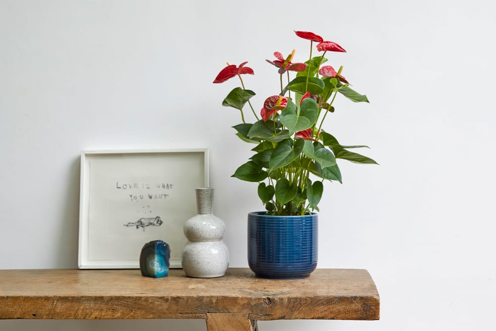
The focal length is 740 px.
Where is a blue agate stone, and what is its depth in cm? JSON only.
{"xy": [155, 259], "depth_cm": 188.5}
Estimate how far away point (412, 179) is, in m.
2.018
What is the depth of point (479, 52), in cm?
201.4
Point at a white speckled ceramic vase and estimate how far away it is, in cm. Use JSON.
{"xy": [205, 240], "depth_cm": 188.1}
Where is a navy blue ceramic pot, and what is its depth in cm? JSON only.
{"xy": [282, 245], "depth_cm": 183.0}
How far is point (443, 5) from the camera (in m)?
2.026
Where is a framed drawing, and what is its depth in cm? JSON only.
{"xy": [136, 203], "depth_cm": 206.1}
